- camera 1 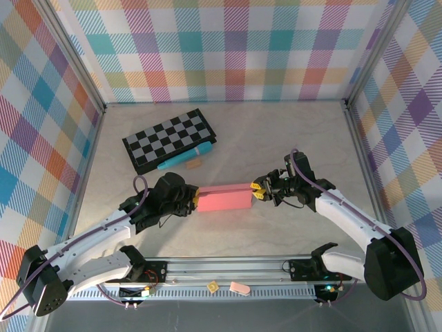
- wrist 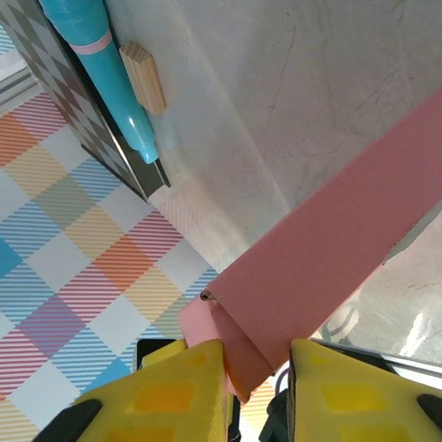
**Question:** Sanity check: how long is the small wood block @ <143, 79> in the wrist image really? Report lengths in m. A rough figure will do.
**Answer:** I'd say 0.07 meters.

